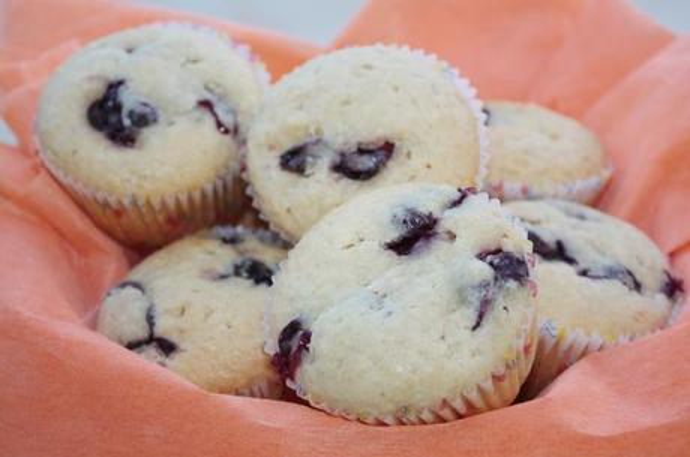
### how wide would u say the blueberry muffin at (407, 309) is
6.9 cm

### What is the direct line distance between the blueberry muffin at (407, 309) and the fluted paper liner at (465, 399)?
2.7 cm

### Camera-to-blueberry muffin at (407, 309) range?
41.7 cm

